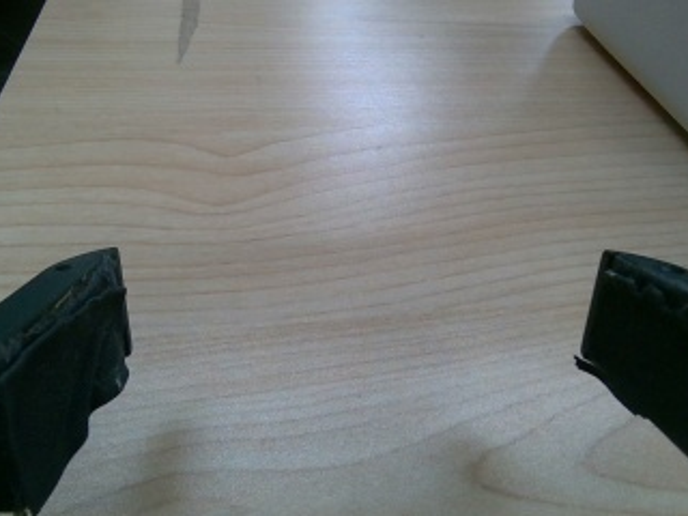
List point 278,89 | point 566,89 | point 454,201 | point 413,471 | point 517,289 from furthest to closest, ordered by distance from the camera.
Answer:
point 566,89 → point 278,89 → point 454,201 → point 517,289 → point 413,471

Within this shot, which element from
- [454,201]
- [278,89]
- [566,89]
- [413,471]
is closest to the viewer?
[413,471]

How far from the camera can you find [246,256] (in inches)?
5.53

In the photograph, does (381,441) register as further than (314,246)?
No

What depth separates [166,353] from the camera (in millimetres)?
118

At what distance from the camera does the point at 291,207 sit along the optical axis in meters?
0.155

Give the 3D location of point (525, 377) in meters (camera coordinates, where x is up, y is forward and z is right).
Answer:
(-0.031, 0.126, 0.047)

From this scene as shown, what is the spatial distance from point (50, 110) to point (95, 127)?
2.2 cm

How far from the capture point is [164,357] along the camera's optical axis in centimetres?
11.8

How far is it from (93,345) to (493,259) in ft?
0.388

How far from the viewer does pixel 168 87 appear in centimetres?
19.1

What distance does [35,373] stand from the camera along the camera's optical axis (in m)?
0.058

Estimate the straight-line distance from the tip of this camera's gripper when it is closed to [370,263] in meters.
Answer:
0.032

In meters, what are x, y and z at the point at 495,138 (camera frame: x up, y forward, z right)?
(0.047, 0.190, 0.060)

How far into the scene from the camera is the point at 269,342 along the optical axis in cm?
12.4

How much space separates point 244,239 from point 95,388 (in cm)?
7.5

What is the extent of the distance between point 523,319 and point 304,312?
6.3cm

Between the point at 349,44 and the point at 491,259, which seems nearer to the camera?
the point at 491,259

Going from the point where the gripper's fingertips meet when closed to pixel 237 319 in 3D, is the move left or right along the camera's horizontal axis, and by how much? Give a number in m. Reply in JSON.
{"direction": "left", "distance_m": 0.030}

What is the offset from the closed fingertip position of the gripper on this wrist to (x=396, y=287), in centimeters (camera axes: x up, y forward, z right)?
(-0.1, 2.6, 1.5)

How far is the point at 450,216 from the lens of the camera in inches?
6.31

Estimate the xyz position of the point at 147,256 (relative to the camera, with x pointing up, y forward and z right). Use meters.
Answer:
(0.000, 0.136, -0.059)

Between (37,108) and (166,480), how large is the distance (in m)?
0.154

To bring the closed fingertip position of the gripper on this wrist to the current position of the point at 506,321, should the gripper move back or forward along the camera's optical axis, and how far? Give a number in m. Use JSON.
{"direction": "forward", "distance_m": 0.023}

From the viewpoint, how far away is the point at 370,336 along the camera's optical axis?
0.129 metres

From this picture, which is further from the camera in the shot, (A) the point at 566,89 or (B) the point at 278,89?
(A) the point at 566,89
